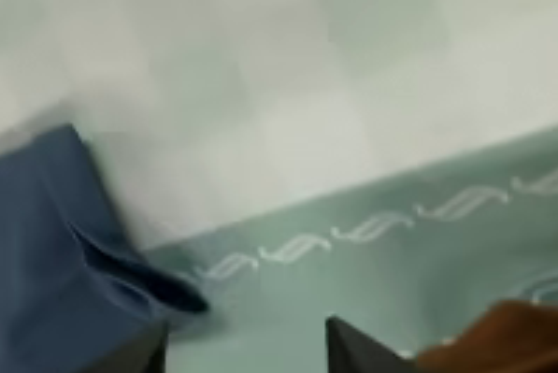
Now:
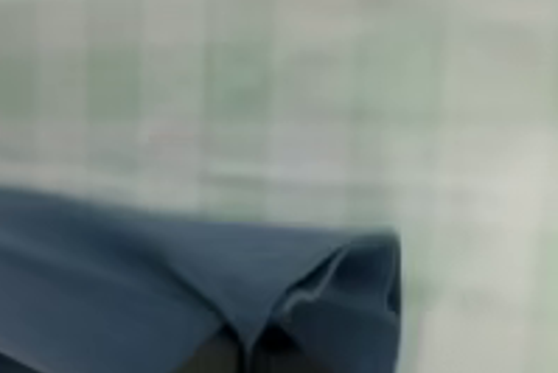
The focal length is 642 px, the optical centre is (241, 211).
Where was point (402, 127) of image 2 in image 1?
out of view
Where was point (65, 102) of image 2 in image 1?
out of view
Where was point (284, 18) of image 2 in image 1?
out of view
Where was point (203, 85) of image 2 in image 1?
out of view
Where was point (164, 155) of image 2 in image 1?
out of view
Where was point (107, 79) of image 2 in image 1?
out of view
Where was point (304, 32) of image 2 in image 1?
out of view
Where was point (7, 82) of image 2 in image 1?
out of view
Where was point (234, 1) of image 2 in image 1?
out of view
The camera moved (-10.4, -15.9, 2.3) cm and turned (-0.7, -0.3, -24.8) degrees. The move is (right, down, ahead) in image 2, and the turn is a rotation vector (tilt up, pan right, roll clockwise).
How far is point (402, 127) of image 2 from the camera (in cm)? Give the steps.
In image 1: out of view, so can't triangulate
Depth ≈ 26.3 cm
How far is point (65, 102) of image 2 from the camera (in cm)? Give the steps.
In image 1: out of view, so can't triangulate
Depth ≈ 35.8 cm
